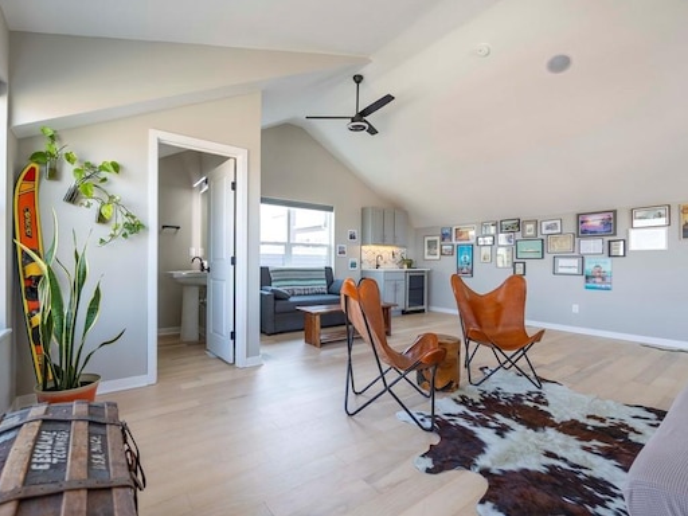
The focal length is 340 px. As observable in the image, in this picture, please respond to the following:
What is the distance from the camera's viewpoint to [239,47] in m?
2.88

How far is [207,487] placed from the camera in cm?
149

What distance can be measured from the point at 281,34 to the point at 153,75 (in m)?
1.06

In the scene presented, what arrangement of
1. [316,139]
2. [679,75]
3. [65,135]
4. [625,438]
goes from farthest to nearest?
[316,139]
[679,75]
[65,135]
[625,438]

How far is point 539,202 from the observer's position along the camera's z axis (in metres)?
5.39

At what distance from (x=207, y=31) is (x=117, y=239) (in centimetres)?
175

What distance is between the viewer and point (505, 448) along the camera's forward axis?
187 cm

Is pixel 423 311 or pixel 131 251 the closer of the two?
pixel 131 251

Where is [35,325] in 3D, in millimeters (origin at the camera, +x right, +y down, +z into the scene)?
(-2006, 443, 2097)

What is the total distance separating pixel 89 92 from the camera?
2300 millimetres

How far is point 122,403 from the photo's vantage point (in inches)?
91.3

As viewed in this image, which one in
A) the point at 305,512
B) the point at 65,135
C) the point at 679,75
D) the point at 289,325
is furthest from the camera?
the point at 289,325

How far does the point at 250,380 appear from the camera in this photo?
9.32 feet

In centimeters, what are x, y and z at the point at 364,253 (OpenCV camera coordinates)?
(42, -9, 707)

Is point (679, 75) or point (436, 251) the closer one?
point (679, 75)

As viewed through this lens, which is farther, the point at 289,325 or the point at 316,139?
the point at 316,139

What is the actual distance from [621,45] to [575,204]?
2431mm

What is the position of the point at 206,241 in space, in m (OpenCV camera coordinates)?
(-2.07, -0.24, 4.94)

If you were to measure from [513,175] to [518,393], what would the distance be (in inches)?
139

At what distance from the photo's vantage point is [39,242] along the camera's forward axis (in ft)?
7.21

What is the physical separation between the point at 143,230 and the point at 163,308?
2355mm

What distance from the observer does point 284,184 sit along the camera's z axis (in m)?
5.91

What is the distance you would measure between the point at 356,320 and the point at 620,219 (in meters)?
4.72
